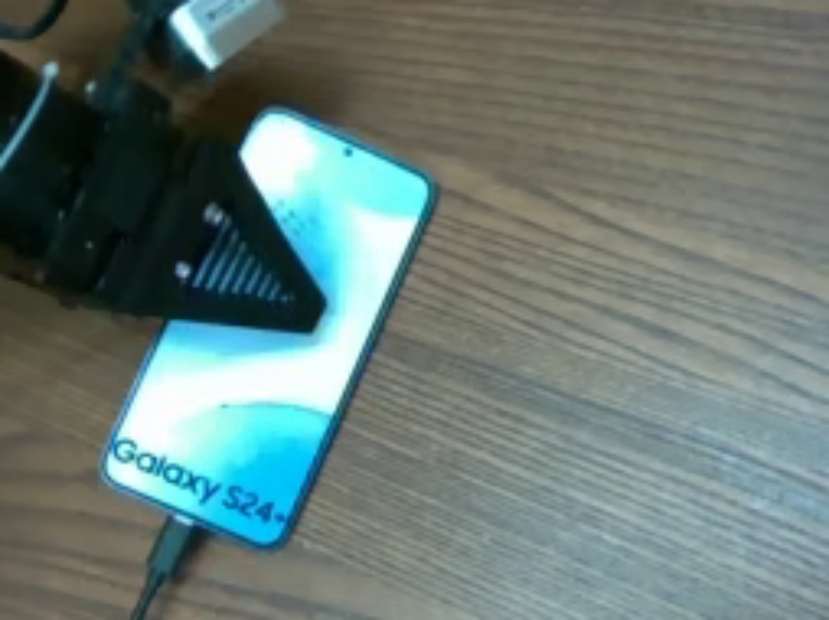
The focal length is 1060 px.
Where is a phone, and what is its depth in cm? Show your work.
Position in the image: (230, 419)
Endpoints: (187, 516), (354, 144)
Span in pixels = sqrt((354 - 187)**2 + (516 - 144)**2) = 408 px
Actual span ~ 16.1 cm
Depth = focal length * actual span / span in pixels = 1060 * 16.1 / 408 = 41.8 cm
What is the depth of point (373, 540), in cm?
39.8
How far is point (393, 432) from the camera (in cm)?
40.4
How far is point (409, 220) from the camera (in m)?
0.410
